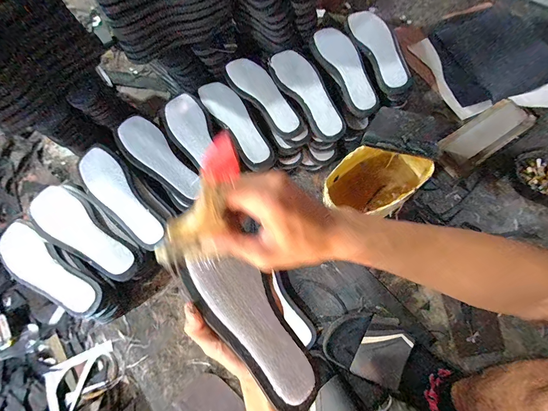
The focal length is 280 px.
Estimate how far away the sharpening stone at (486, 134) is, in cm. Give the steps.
Edge pixels: (444, 169), (524, 109)
True size: about 22.0 cm
Size in pixels = sqrt((524 - 444)^2 + (169 - 109)^2) = 100 px
Distance = focal length * true size / size in pixels = 280 * 22.0 / 100 = 61.6 cm
